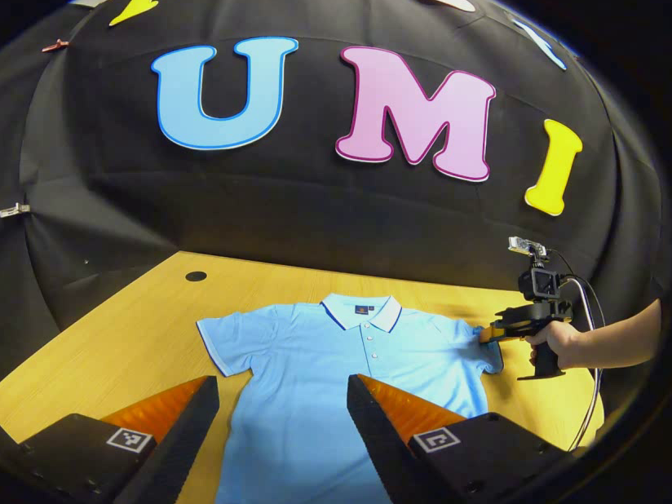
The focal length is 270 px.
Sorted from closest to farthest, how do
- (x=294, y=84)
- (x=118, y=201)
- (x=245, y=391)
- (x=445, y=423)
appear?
(x=445, y=423), (x=245, y=391), (x=294, y=84), (x=118, y=201)

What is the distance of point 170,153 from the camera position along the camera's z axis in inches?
18.30

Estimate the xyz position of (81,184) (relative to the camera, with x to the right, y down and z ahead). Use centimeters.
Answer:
(-67.6, -23.0, 43.6)

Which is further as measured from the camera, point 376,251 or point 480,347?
point 376,251

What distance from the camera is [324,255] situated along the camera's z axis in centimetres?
63.5

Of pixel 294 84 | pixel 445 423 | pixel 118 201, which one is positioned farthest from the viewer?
pixel 118 201

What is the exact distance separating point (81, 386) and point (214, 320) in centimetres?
28.6

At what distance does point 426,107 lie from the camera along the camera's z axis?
0.424 metres

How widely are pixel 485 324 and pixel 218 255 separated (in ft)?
2.346

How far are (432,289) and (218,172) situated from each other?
2.001ft

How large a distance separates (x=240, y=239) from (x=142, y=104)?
46.8 centimetres

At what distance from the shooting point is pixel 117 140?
1.381 ft

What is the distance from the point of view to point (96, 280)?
0.527 meters

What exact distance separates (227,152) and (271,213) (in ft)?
0.603

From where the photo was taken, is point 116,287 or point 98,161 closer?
point 98,161

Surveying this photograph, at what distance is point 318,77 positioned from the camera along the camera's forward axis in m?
0.400

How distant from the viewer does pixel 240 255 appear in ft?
2.128

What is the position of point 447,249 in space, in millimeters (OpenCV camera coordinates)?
(277, -8, 606)

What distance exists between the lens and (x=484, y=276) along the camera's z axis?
0.644 metres

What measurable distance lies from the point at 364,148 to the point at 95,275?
0.821m

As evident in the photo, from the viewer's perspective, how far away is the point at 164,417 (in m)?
0.075

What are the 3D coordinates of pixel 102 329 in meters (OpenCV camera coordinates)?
(-0.421, 0.164, 0.316)

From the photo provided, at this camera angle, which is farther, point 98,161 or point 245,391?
point 98,161
